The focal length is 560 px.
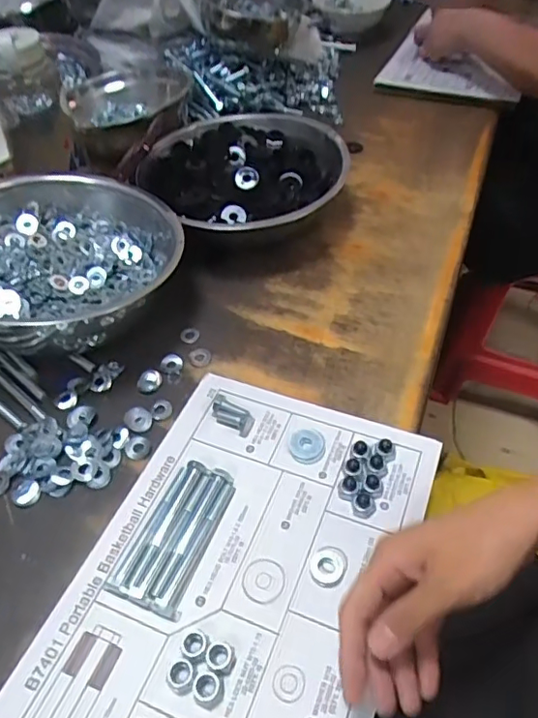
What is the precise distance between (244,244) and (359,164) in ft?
0.781

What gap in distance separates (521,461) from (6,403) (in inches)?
45.92

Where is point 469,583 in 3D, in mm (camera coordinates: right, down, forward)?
(108, 121, 300)

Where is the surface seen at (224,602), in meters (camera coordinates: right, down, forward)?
(-0.031, 0.173, 0.397)

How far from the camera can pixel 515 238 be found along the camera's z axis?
3.297 feet

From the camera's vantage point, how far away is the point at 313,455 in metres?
0.468

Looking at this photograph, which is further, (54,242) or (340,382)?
(54,242)

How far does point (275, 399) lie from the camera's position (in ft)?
1.691

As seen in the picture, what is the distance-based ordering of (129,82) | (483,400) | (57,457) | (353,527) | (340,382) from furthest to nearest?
(483,400), (129,82), (340,382), (57,457), (353,527)

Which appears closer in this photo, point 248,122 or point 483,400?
point 248,122

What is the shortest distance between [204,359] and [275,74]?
57.5cm

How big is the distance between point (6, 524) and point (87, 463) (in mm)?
76

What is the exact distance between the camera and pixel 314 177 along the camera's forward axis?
27.81 inches

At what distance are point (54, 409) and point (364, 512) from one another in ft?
0.961

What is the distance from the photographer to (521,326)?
1566 mm

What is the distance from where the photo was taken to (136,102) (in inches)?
33.58

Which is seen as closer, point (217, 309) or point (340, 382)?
point (340, 382)

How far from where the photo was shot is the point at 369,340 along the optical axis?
564mm

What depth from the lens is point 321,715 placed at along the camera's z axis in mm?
349

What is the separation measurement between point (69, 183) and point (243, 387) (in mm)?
310

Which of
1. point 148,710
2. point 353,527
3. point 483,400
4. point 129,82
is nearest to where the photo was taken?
point 148,710

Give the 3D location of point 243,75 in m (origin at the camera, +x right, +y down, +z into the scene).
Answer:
(-0.040, -0.443, 0.872)

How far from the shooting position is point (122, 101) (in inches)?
33.92
